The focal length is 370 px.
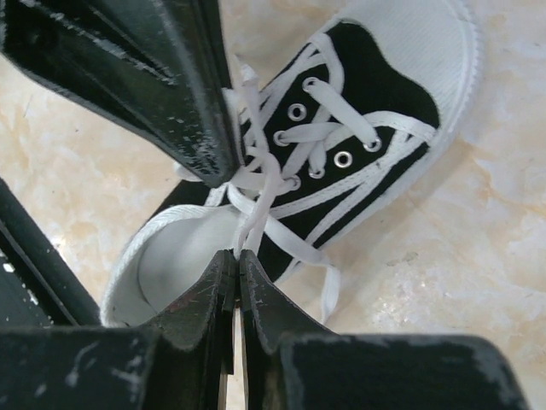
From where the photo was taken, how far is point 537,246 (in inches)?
8.51

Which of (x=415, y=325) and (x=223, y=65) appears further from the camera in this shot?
(x=415, y=325)

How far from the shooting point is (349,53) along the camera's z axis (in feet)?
0.623

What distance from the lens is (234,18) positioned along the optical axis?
24.1cm

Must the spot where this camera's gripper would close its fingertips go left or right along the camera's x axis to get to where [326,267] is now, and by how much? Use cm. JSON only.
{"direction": "right", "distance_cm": 4.9}

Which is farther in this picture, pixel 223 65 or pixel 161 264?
pixel 161 264

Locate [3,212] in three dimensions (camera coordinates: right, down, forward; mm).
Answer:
(-224, 6, 289)

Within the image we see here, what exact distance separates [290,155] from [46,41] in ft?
0.356

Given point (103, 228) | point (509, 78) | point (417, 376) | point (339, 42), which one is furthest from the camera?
point (103, 228)

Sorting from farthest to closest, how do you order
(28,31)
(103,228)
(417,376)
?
(103,228) > (28,31) > (417,376)

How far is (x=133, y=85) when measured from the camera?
11.3 cm

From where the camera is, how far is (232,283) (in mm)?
108

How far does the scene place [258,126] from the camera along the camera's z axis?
17.9 centimetres

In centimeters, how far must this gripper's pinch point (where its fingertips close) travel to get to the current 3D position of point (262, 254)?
3.8

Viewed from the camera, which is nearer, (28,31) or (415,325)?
(28,31)

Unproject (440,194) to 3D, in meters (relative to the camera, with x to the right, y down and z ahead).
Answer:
(0.098, -0.006, 0.224)

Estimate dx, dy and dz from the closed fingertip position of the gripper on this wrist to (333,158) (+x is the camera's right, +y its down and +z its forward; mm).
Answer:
(46, -45, 43)

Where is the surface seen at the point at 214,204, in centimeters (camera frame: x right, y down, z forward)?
(-2.8, 0.0, 17.2)

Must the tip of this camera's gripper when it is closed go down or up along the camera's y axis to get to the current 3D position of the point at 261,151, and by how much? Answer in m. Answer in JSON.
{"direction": "up", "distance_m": 0.046}

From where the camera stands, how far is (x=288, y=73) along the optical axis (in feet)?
0.618

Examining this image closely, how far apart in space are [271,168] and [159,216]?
2.30 inches

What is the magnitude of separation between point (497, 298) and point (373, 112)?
133 mm

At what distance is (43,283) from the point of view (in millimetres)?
285

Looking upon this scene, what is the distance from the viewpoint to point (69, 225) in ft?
0.893

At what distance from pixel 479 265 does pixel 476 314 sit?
0.029m

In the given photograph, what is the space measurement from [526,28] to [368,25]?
0.095 metres

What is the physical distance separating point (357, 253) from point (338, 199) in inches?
2.34
